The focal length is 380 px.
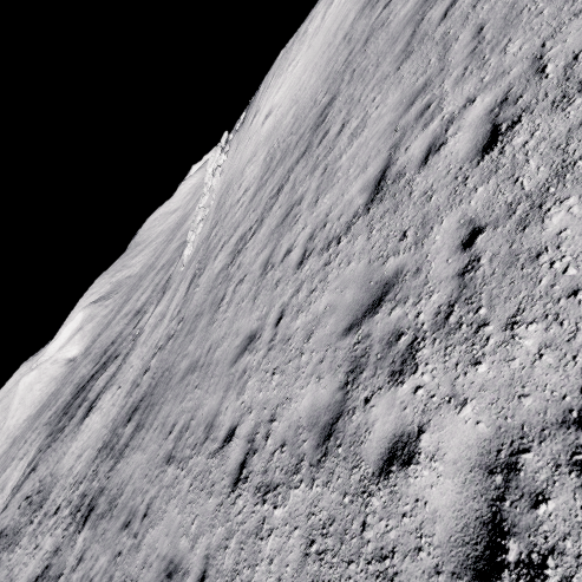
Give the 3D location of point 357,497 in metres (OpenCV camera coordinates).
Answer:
(0.63, 2.01, 3.89)

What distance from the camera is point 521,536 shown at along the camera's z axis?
2627 mm

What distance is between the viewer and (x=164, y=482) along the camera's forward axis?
881 centimetres

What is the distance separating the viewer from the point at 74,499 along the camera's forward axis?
1873 centimetres

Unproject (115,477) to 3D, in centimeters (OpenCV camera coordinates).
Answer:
(-644, 675, 1365)

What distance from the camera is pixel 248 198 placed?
1597 cm

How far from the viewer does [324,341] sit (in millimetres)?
5720

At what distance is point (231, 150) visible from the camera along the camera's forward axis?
2488 centimetres

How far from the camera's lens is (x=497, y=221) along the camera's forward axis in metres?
3.95

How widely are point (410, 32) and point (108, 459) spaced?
18.9 m

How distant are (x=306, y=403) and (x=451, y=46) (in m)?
6.51

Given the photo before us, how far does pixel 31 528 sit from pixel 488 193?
33.2 metres

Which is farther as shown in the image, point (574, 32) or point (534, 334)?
point (574, 32)

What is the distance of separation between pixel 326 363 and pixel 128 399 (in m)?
17.9

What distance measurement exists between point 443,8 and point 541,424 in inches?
333

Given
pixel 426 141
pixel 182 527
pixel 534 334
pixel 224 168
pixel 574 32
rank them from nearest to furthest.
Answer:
pixel 534 334 → pixel 574 32 → pixel 426 141 → pixel 182 527 → pixel 224 168

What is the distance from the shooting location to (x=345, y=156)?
8588mm

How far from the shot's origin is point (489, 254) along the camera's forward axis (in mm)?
3853

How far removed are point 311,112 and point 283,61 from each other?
9.60m

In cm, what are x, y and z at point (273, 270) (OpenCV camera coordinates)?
(-46, -51, 917)

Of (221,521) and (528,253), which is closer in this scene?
(528,253)

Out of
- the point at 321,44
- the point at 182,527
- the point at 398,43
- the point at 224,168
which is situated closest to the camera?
the point at 182,527
